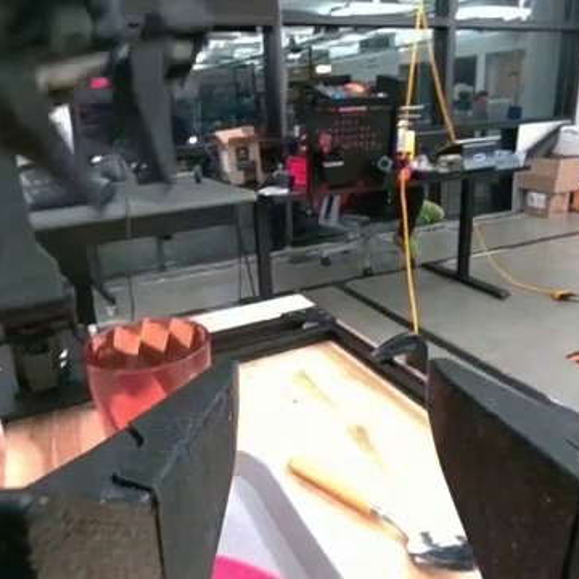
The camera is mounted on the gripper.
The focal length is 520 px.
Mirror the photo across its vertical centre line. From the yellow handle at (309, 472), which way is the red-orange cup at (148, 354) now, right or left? right
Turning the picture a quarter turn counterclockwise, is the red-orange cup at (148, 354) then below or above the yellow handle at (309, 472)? below
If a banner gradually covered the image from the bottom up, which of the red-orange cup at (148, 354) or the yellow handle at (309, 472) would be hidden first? the yellow handle
